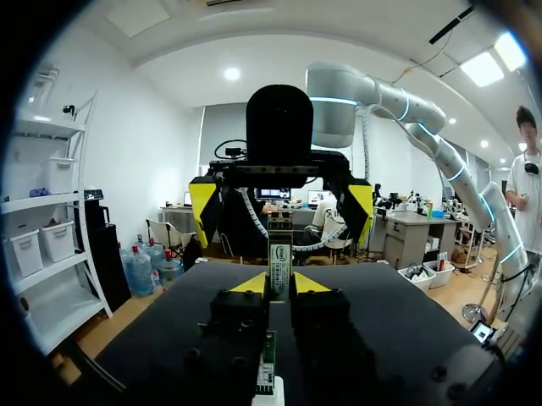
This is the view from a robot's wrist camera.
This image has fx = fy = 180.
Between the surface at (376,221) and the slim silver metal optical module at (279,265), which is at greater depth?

The surface at (376,221).

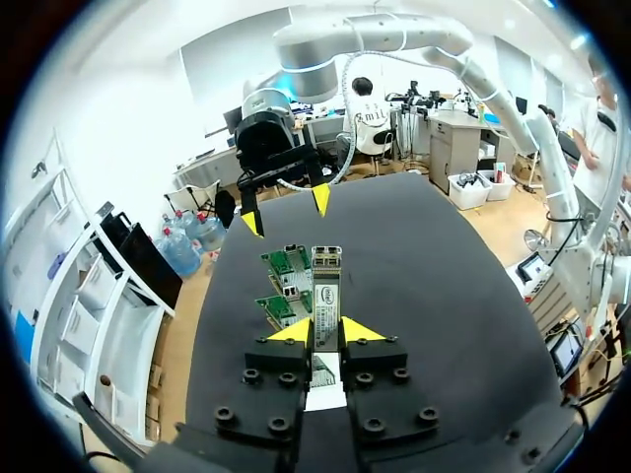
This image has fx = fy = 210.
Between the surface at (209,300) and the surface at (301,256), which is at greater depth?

The surface at (209,300).

